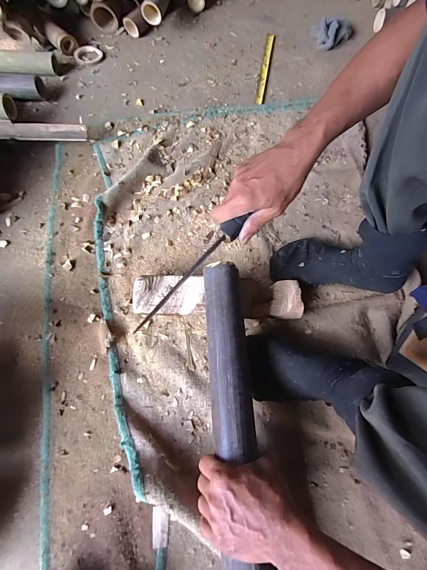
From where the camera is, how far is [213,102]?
2.450 feet

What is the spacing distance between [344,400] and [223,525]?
8.02 inches

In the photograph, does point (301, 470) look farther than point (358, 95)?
Yes

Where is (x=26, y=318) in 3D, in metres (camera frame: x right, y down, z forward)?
(-0.348, 0.060, 0.577)

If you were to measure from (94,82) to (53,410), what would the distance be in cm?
79.8

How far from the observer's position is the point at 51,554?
455mm

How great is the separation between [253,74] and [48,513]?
3.406ft

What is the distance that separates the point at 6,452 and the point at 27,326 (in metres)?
0.203

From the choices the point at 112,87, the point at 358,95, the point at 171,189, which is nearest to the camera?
the point at 358,95

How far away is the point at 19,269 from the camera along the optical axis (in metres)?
0.609

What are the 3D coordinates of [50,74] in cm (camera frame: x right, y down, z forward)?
(-42.7, -56.0, 77.9)

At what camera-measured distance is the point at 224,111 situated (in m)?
0.732

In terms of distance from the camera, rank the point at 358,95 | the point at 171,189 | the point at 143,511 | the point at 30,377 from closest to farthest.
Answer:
the point at 358,95 → the point at 143,511 → the point at 30,377 → the point at 171,189

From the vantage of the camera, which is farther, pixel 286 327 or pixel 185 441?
pixel 286 327

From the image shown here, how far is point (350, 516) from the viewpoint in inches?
18.06

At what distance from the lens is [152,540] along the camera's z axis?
1.488 feet

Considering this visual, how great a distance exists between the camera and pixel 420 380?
1.507 feet

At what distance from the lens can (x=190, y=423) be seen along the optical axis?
1.674ft

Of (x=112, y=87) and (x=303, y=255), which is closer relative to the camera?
(x=303, y=255)

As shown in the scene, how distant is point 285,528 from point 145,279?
39.6cm

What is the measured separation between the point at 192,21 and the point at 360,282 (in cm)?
90.7

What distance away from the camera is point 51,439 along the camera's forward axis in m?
0.507

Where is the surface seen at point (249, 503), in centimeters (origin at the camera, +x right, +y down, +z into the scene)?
(4.4, 25.1, 35.5)
